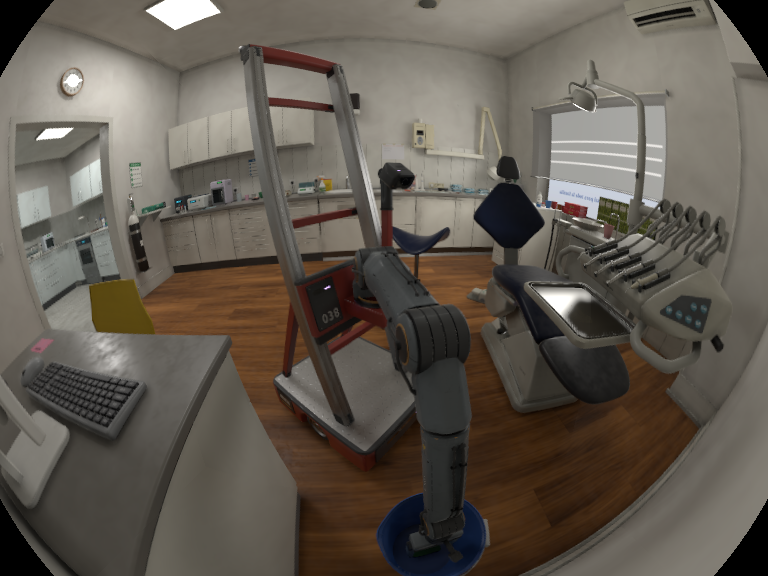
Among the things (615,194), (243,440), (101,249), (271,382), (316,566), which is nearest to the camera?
(243,440)

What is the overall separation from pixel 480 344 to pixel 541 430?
738mm

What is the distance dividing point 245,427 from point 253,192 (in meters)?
3.505

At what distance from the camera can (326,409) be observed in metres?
0.956

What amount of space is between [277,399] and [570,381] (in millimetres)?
1337

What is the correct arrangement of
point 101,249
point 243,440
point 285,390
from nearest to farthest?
1. point 243,440
2. point 285,390
3. point 101,249

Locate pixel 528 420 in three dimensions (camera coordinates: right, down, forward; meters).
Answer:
(0.705, 0.646, 1.042)

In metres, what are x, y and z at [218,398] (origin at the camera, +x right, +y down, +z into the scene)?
(-0.308, 0.206, 0.395)

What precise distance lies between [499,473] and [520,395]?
423 millimetres

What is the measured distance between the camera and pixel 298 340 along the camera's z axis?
1692mm

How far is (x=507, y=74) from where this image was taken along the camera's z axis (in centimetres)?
279.4

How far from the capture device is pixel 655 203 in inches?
53.21

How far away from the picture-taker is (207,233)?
2770 mm

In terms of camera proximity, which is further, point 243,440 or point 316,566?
point 316,566

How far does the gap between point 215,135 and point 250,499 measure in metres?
3.712

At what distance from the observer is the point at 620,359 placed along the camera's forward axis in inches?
31.18

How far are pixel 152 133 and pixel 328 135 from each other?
2465mm

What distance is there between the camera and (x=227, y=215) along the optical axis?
8.948 ft

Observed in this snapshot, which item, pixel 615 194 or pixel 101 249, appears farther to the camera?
pixel 101 249

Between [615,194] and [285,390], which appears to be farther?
[615,194]

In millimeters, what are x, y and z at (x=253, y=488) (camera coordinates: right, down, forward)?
(-298, 457, 428)

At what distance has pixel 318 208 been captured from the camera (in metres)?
2.889

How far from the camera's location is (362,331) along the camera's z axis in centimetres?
102.6
